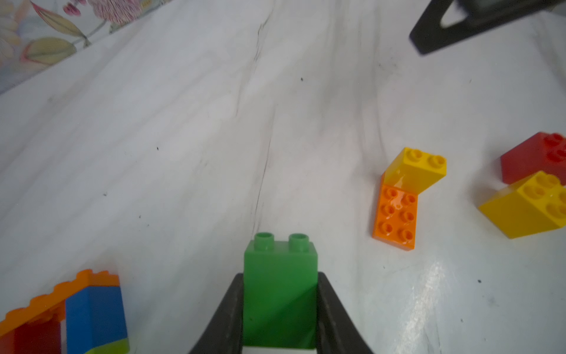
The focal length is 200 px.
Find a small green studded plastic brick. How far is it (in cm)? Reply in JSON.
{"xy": [280, 263], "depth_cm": 8.3}
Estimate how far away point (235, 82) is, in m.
0.280
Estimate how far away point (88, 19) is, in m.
0.356
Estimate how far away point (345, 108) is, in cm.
24.7
